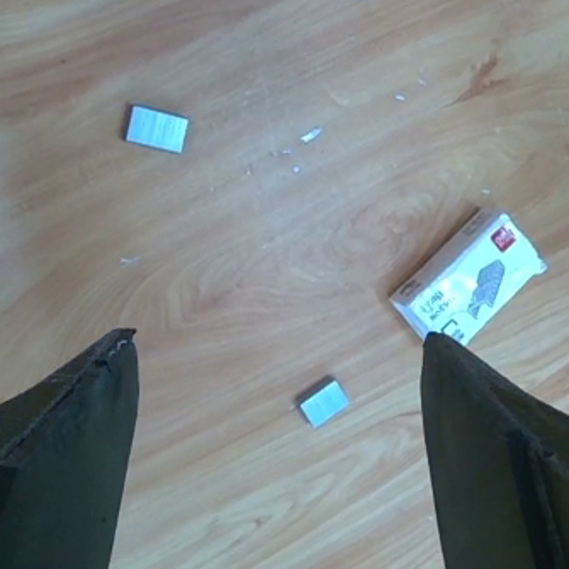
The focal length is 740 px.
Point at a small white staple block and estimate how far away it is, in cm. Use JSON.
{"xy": [153, 128], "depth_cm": 24.6}
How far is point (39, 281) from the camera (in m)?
0.25
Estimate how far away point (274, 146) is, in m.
0.27
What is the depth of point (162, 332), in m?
0.27
